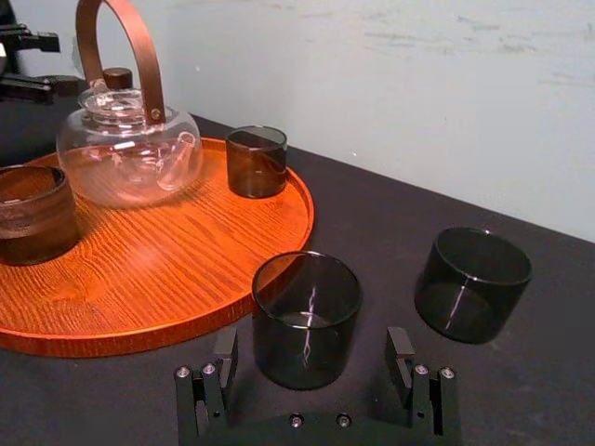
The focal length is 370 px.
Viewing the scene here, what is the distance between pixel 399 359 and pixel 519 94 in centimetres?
34.5

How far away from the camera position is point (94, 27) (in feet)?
1.182

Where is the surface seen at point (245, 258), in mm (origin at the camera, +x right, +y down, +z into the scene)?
(-47, 26, 322)

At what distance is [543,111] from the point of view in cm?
37.0

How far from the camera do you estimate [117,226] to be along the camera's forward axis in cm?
34.8

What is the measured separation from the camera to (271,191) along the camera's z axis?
408 millimetres

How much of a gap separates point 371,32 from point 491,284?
1.092 ft

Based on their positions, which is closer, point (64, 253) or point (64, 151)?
point (64, 253)

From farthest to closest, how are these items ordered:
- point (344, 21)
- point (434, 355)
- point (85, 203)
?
1. point (344, 21)
2. point (85, 203)
3. point (434, 355)

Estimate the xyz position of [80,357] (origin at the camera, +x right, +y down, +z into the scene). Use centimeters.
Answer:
(-14.0, 8.2, 23.2)

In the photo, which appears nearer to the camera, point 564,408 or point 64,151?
point 564,408

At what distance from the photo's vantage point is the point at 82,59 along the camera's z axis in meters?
0.378

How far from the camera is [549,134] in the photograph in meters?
0.376

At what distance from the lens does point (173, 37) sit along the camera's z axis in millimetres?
601

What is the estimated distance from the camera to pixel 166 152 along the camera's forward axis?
13.85 inches

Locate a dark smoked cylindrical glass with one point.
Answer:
(308,311)

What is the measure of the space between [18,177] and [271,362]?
0.890ft

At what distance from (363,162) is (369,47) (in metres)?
0.145
